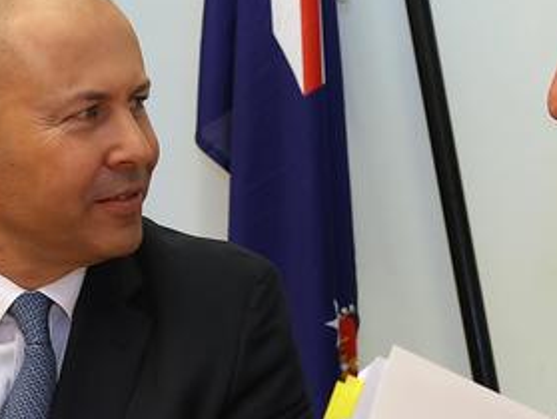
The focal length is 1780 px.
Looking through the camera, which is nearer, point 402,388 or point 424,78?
point 402,388

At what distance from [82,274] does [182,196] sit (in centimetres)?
122

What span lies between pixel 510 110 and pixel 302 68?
1.56 feet

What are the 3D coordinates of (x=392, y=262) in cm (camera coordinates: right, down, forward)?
(22, 10, 337)

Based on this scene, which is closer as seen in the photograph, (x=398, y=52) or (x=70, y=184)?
(x=70, y=184)

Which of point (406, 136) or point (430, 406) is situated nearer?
point (430, 406)

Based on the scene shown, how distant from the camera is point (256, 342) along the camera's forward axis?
6.78 ft

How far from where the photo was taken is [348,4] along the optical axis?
336cm

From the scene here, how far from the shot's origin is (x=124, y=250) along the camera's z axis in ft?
6.82

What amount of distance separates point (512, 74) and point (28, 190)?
4.91ft

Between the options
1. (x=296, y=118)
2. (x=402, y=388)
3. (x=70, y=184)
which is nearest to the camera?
(x=402, y=388)

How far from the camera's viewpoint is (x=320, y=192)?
10.2 feet

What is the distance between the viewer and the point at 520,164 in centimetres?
338

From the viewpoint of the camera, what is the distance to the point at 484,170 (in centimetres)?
338

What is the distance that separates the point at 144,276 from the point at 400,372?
88 cm

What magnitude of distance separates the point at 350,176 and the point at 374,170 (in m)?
0.06

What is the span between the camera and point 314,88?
10.2 ft

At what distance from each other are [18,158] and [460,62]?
1.44 meters

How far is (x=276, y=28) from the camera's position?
313 cm

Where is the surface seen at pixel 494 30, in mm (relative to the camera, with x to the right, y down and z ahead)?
(410, -339, 3387)

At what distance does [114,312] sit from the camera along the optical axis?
2044 mm

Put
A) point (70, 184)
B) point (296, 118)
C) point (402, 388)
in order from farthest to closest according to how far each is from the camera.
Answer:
1. point (296, 118)
2. point (70, 184)
3. point (402, 388)

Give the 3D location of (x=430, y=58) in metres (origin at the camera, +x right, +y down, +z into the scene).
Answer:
(0.27, -0.27, 3.21)
